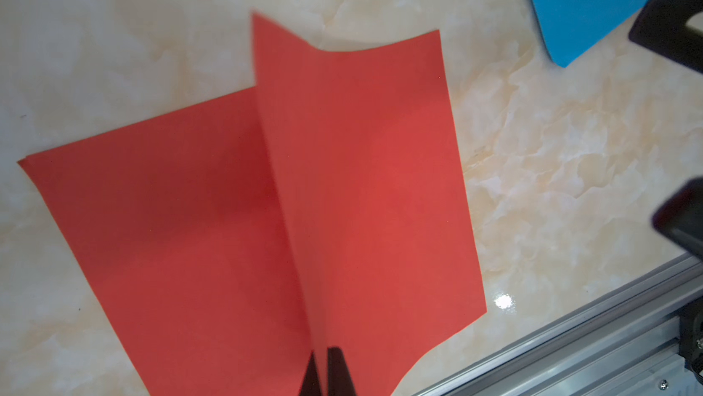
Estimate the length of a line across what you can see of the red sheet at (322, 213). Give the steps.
Real size ≈ 23.0 cm
Edge pixels: (115, 330), (455, 140)
Size in pixels = √((455 - 115)² + (330 - 140)²) = 389 px
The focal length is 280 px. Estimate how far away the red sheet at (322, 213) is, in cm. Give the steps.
Depth = focal length × real size / size in pixels = 280 × 23.0 / 389 = 16.6 cm
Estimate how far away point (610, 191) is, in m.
0.22
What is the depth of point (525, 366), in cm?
24.1
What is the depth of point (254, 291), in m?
0.17
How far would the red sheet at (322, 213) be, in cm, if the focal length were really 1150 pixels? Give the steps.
Depth = focal length × real size / size in pixels = 1150 × 23.0 / 389 = 68.0 cm
